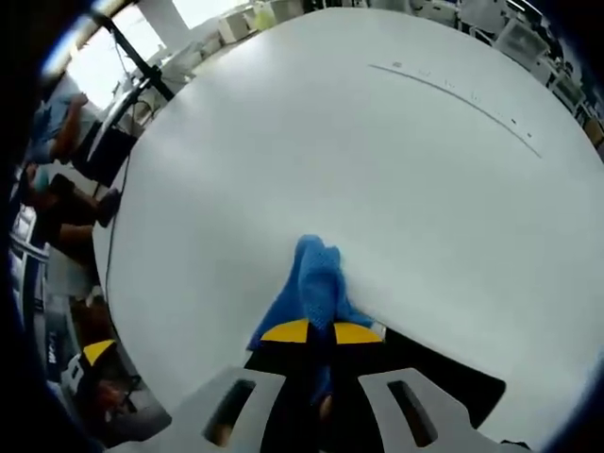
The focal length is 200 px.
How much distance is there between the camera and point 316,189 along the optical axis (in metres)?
0.167

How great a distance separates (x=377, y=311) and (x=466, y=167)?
160 millimetres

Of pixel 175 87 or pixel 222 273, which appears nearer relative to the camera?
pixel 222 273

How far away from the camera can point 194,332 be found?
152mm

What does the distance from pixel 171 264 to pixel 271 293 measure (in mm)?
129

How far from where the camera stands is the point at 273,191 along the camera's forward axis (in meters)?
0.176

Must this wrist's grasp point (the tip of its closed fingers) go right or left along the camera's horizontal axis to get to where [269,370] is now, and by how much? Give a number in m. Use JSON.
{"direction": "left", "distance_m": 0.028}

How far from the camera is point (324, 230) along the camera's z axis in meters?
0.156

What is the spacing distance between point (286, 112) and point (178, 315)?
0.848 ft

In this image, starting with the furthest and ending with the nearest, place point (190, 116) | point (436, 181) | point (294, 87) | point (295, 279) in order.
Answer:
1. point (190, 116)
2. point (294, 87)
3. point (436, 181)
4. point (295, 279)

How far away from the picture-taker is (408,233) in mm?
142

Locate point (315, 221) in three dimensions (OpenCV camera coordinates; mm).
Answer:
(2, -8, 159)

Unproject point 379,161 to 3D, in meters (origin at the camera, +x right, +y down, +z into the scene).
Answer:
(0.060, -0.062, 0.164)

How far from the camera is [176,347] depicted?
0.493ft

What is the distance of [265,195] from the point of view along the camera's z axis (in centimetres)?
17.6

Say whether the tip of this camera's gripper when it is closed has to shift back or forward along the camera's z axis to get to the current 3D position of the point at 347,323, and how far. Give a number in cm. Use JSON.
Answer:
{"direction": "back", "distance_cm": 2.5}

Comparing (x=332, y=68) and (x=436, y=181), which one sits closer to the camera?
(x=436, y=181)

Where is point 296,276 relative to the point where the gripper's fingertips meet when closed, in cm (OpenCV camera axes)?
(-2.2, -2.6, 0.1)

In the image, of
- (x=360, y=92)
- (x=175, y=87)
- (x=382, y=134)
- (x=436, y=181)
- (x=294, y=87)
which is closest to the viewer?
(x=436, y=181)

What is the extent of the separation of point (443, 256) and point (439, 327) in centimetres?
5.6

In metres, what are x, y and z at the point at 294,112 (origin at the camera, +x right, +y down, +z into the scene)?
(-0.021, -0.138, 0.203)

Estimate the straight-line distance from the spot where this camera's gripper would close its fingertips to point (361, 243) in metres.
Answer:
0.056

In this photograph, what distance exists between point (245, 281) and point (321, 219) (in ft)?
0.267

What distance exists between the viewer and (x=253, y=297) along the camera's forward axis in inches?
5.96

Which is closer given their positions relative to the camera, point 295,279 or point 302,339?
point 302,339

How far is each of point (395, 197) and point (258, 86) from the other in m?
0.268

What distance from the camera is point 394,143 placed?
167 mm
